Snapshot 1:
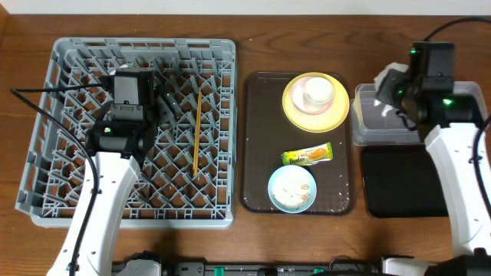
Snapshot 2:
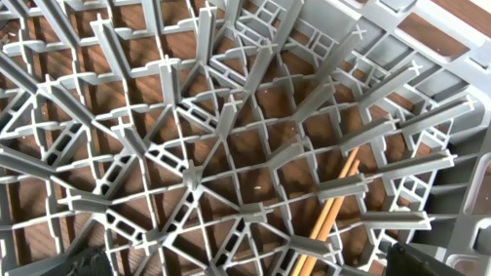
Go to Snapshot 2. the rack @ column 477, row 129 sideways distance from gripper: 22.8 cm right
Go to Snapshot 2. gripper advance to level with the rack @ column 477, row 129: 21.6 cm
